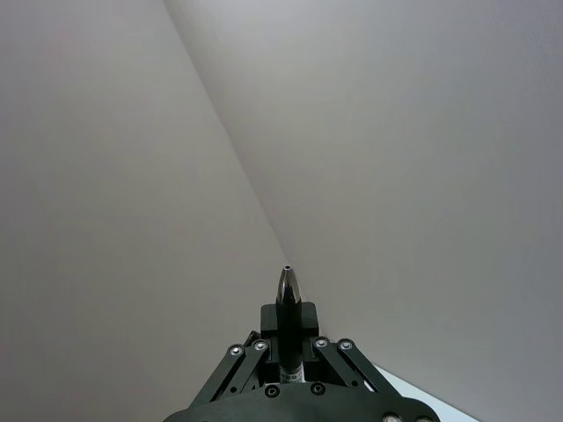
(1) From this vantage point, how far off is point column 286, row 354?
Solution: 0.145 meters
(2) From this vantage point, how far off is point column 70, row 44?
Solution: 0.690 meters
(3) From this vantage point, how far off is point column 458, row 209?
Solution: 0.350 meters
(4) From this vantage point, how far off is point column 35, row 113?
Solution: 0.657 meters
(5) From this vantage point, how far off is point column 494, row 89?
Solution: 0.267 meters
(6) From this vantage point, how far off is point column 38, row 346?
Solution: 0.641 meters
